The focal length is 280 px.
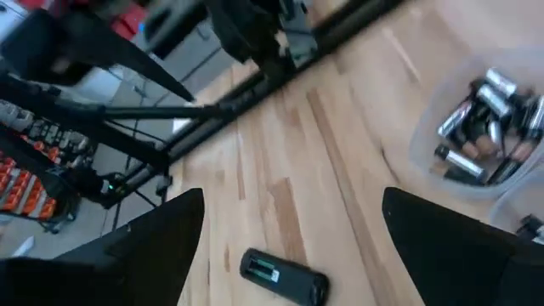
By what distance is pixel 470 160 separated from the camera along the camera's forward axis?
0.274 meters

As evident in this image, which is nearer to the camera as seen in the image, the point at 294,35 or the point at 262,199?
the point at 262,199

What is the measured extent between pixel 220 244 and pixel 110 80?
3858mm

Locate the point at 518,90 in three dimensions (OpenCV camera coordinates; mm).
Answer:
(246, -62, 269)

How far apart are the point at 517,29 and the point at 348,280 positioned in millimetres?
349

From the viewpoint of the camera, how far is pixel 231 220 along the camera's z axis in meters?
0.470

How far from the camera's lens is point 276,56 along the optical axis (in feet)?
1.657

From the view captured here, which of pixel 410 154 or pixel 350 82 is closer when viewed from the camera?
pixel 410 154

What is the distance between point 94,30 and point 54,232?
3.877 meters

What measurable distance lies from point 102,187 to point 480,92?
84.0 centimetres

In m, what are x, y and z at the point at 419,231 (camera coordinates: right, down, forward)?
(0.046, 0.024, 0.085)

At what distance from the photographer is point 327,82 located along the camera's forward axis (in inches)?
18.63

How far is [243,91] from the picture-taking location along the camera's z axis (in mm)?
598

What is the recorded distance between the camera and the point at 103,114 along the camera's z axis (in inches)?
20.68

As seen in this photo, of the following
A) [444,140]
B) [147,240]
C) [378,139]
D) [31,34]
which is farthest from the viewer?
[378,139]

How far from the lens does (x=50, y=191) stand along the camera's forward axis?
68.5 centimetres

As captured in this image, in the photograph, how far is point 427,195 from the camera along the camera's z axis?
11.72 inches

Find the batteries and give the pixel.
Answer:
(484, 127)

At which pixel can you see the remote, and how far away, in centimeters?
(285,276), 34.0 centimeters
